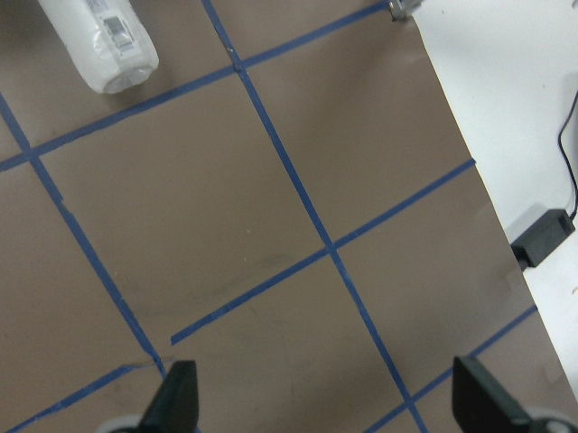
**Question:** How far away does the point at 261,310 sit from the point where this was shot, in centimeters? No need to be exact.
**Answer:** 50cm.

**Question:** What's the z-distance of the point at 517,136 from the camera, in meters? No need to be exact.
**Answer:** 0.67m.

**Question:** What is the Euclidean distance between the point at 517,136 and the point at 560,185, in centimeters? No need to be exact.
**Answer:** 12cm.

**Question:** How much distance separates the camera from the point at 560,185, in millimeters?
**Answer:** 690mm.

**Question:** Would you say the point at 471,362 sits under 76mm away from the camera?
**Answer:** No.

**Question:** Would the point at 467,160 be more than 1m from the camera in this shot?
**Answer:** No.

